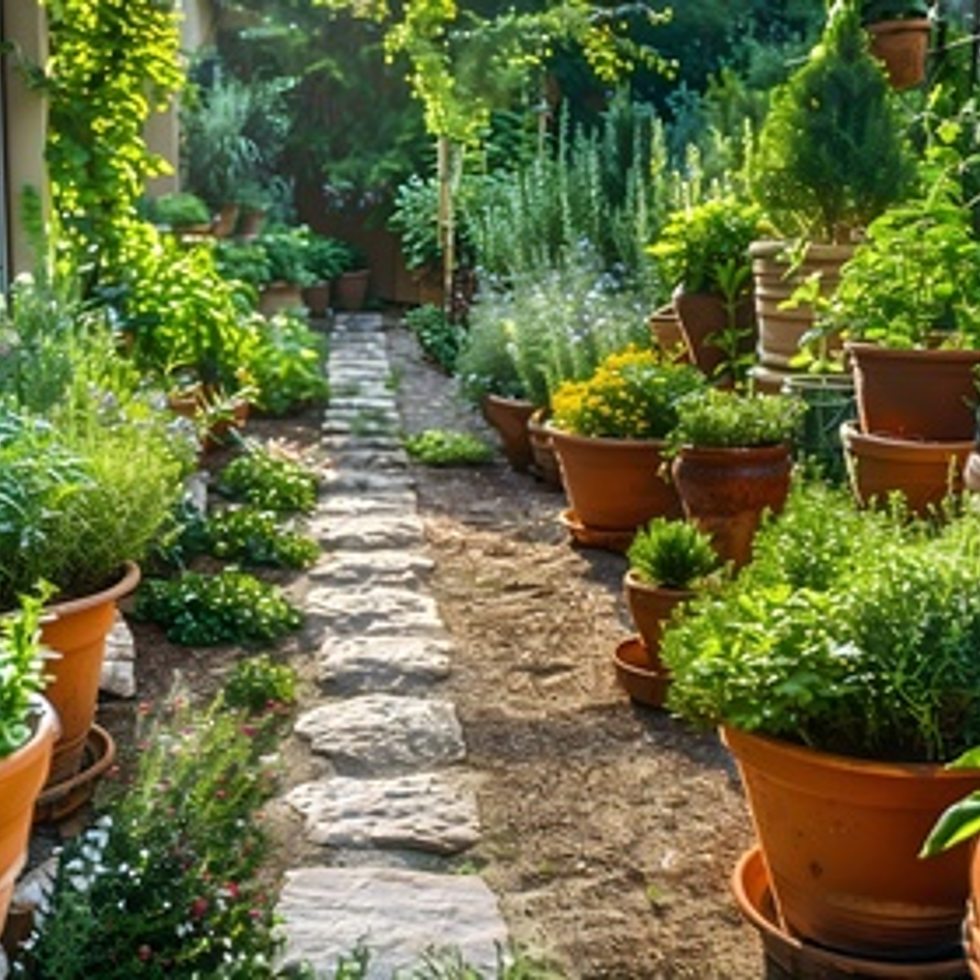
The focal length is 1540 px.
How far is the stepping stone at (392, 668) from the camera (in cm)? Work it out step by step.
Endpoints: (316, 667), (451, 659)
Actual span ~ 38.8 cm
Apparent span = sqrt((451 - 316)**2 + (667 - 659)**2) = 135 px
Depth = focal length * actual span / apparent span = 1540 * 38.8 / 135 = 442.6 cm
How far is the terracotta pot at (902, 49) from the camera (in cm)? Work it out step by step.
Endpoints: (899, 19), (899, 89)
Actual span ~ 22.7 cm
Apparent span = 89 - 19 = 70 px
Depth = focal length * actual span / apparent span = 1540 * 22.7 / 70 = 499.4 cm
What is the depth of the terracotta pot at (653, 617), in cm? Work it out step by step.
Endpoints: (686, 589), (648, 659)
Actual span ~ 20.8 cm
Apparent span = sqrt((686 - 648)**2 + (659 - 589)**2) = 80 px
Depth = focal length * actual span / apparent span = 1540 * 20.8 / 80 = 400.4 cm
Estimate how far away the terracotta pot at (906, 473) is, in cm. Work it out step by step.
Endpoints: (840, 430), (971, 452)
Actual span ~ 32.7 cm
Apparent span = sqrt((971 - 840)**2 + (452 - 430)**2) = 133 px
Depth = focal length * actual span / apparent span = 1540 * 32.7 / 133 = 378.6 cm
